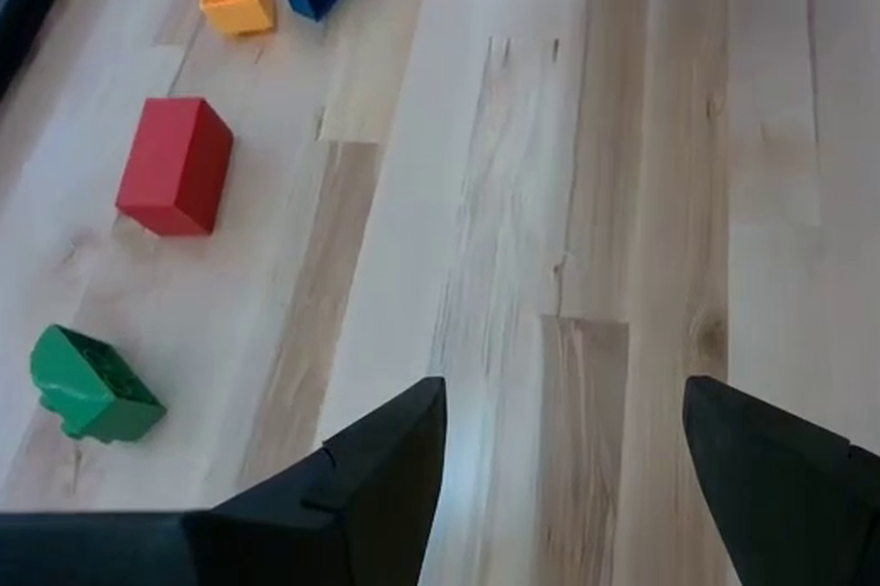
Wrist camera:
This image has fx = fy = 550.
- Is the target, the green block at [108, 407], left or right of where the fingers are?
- Easy: left.
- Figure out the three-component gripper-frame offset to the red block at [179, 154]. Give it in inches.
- 6.6 inches to the left, 1.5 inches up and 6.5 inches forward, gripper frame.
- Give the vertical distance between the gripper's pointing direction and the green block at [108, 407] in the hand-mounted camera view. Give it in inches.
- A correction of 2.2 inches down.
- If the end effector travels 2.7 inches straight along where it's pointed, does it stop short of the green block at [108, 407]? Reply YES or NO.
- YES
